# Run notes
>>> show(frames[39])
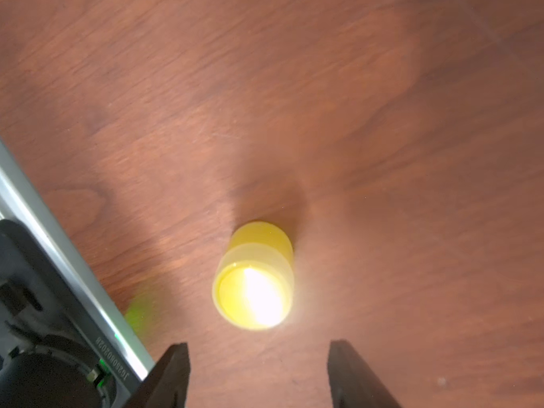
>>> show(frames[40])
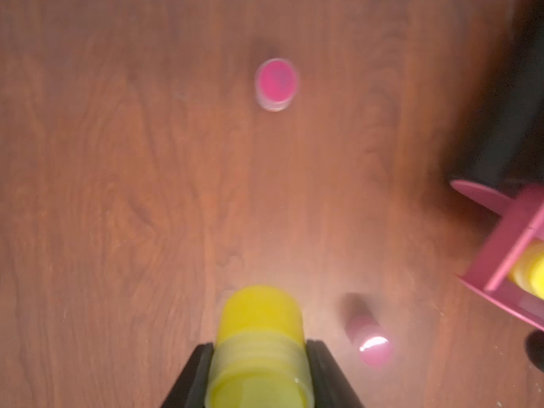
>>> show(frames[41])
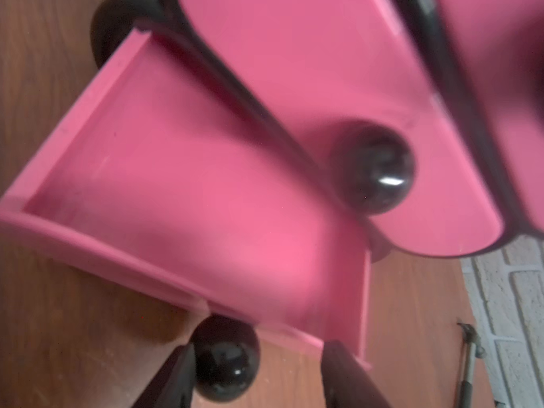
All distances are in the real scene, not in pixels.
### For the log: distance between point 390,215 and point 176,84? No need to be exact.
Roughly 0.11 m in a straight line.

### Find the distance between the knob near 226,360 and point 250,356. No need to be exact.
~0.01 m

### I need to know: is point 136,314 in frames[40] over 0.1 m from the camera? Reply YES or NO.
YES.

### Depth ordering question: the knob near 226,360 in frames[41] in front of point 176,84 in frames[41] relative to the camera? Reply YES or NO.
YES.

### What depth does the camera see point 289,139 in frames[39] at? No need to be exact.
About 0.12 m from the camera.

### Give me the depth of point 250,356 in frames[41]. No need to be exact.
The depth is 0.09 m.

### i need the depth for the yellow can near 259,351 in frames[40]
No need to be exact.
Depth: 0.08 m.

